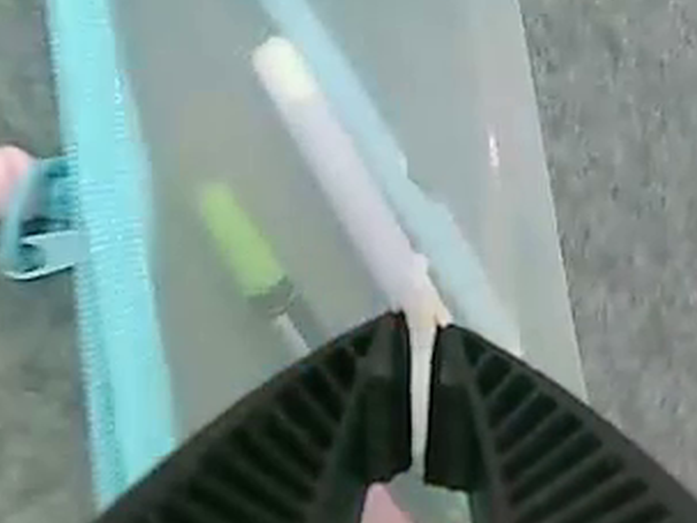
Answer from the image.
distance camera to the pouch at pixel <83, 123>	19.6 centimetres
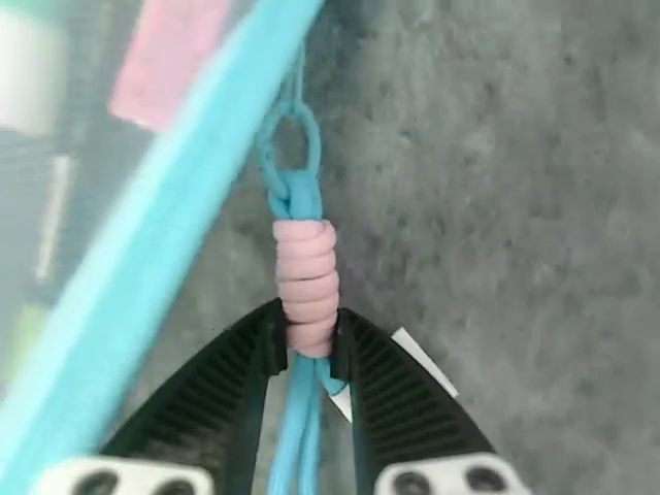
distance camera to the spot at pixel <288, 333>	12.2 centimetres
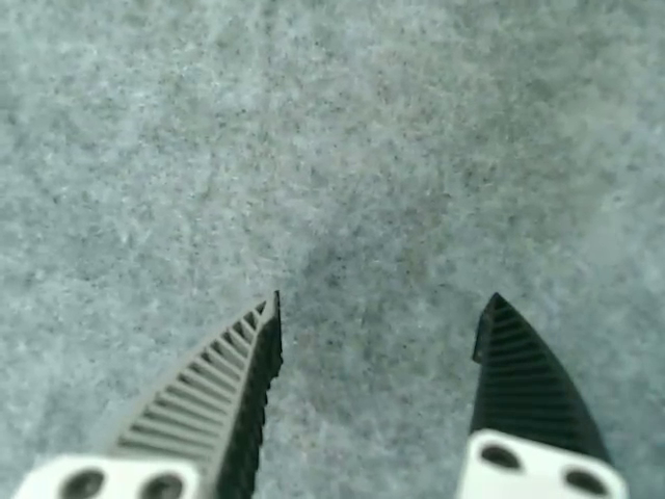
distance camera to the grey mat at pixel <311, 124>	12.3 centimetres
